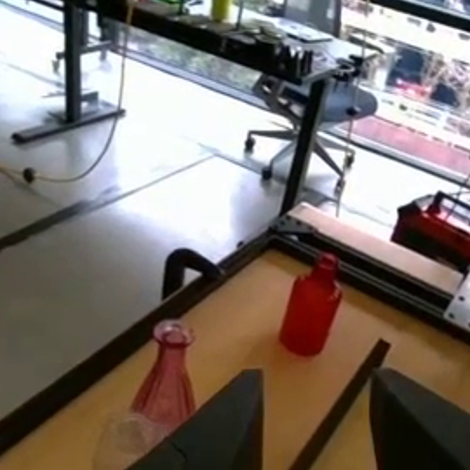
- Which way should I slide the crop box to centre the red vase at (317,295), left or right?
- right
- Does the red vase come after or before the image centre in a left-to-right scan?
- after
